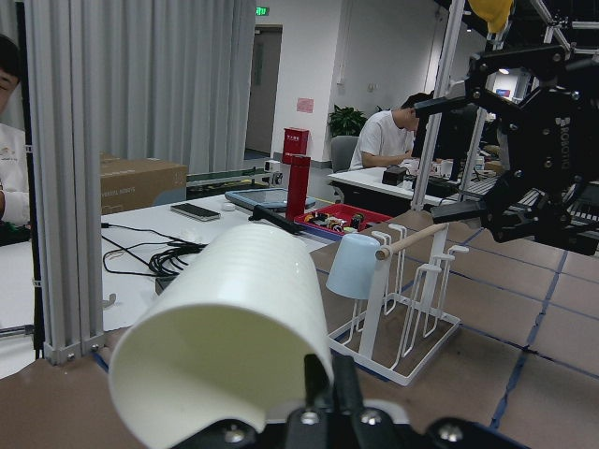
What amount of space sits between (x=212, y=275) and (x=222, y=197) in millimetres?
1525

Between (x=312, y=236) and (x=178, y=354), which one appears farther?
(x=312, y=236)

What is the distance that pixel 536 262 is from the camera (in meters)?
1.132

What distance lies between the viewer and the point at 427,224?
1.349 meters

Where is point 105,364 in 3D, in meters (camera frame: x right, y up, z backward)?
(-0.247, -0.174, -0.545)

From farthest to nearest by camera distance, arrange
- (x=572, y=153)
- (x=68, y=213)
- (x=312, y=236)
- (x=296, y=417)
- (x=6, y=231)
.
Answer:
(x=312, y=236) > (x=6, y=231) > (x=68, y=213) > (x=572, y=153) > (x=296, y=417)

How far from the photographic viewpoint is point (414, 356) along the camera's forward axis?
65.0 cm

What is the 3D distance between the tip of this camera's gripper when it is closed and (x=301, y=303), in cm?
3.3

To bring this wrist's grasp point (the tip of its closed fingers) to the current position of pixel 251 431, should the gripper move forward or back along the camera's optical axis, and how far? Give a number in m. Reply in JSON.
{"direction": "back", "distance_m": 0.053}

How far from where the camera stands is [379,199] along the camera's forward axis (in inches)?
87.36

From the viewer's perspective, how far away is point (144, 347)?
160mm

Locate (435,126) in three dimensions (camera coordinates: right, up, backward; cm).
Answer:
(42.2, 31.4, -136.8)

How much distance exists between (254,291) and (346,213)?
1.448m

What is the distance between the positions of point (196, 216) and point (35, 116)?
94.8 cm

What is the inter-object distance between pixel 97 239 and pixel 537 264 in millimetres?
1042

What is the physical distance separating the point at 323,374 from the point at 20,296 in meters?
0.877

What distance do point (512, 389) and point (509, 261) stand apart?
1.911 ft

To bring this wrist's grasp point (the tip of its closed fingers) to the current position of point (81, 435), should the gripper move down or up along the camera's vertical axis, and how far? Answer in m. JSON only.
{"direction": "down", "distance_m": 0.157}

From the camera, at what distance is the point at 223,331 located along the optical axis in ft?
0.636

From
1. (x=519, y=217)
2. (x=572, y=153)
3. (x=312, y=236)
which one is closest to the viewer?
(x=572, y=153)

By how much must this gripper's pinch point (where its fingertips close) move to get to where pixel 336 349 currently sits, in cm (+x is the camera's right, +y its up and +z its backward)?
(3.8, -12.3, -47.7)

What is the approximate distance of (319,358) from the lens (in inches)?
5.59

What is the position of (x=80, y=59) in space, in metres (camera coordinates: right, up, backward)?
(-0.229, 0.173, -0.449)

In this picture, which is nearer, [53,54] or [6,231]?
[53,54]

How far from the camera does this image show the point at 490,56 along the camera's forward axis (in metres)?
0.300

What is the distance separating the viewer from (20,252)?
1.008m
